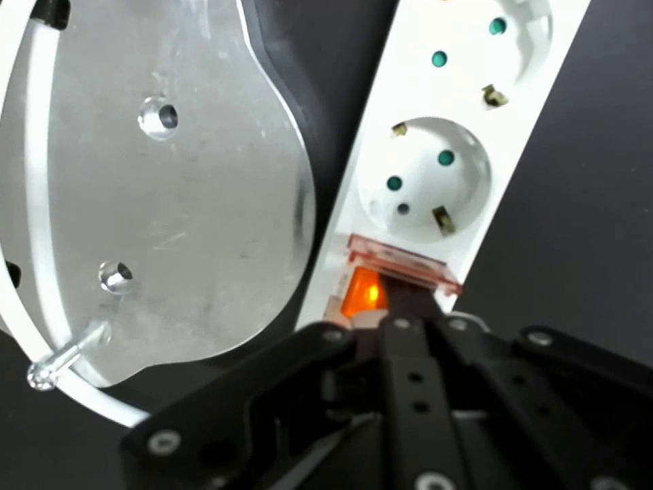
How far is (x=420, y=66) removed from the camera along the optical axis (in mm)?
156

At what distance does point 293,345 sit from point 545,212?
0.415 ft

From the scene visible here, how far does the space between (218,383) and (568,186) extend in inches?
6.01

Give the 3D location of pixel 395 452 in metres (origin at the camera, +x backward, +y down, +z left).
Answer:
(-0.076, 0.031, -0.010)

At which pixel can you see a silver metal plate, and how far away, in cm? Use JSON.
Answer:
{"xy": [201, 205], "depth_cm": 19.6}

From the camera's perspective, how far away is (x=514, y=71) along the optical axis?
0.152 meters

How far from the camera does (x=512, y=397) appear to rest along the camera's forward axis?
0.306 feet

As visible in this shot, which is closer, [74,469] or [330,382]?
[330,382]

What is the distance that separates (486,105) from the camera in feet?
0.510

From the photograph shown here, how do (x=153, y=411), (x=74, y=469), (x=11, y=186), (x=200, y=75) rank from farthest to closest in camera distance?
1. (x=74, y=469)
2. (x=153, y=411)
3. (x=11, y=186)
4. (x=200, y=75)

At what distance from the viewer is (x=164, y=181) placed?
195 millimetres

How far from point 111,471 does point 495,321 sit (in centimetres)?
17.0

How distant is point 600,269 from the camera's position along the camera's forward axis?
198mm

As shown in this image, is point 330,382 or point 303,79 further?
point 303,79

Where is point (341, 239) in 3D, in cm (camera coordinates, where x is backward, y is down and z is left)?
(-17.7, -0.2, -0.5)

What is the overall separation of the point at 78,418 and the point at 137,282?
0.105 meters

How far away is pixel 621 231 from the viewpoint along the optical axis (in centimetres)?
19.3

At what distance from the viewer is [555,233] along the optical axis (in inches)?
7.74

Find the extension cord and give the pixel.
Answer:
[426, 171]
